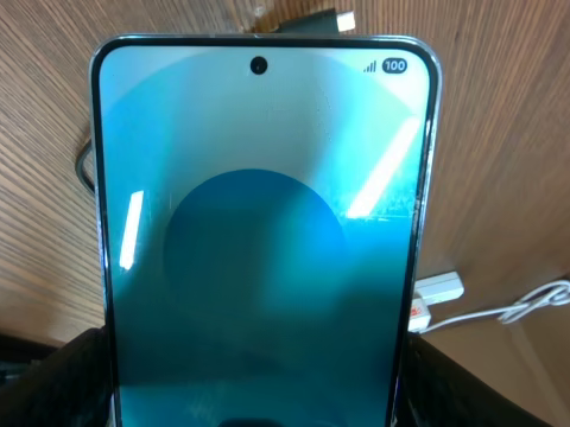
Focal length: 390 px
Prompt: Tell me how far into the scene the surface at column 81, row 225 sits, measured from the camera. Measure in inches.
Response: Maybe 9.9 inches.

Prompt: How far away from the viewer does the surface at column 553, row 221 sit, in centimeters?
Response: That's 42.6 centimeters.

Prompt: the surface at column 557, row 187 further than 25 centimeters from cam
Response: Yes.

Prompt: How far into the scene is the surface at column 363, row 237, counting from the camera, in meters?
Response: Estimated at 0.076 meters.

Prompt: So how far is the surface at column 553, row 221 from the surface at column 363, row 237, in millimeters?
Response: Around 441 millimeters, point to point.

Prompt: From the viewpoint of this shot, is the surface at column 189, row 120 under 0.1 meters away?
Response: Yes.

